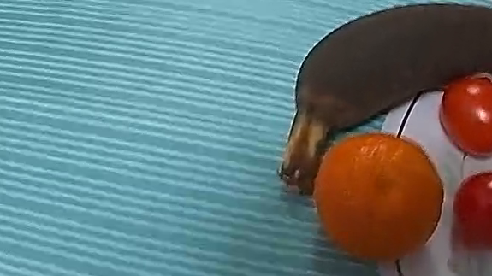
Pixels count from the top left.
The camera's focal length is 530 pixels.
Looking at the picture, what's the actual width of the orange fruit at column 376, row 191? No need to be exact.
about 4 cm
